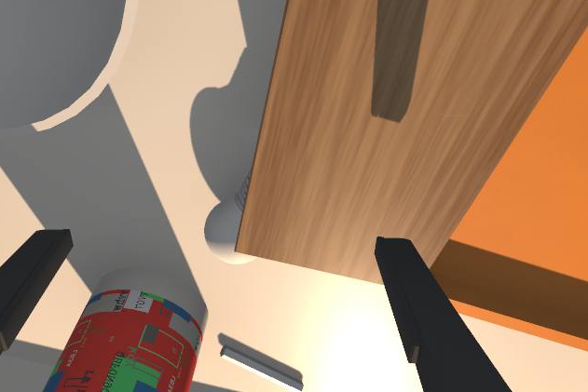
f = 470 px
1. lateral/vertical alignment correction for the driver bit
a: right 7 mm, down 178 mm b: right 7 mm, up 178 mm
a
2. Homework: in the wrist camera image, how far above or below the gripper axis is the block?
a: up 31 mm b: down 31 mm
a
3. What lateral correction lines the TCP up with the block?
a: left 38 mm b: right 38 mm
b
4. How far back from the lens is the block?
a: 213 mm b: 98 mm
b
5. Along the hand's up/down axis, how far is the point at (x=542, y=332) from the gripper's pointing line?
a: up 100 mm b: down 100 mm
b
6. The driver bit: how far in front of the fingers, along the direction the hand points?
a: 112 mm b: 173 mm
a
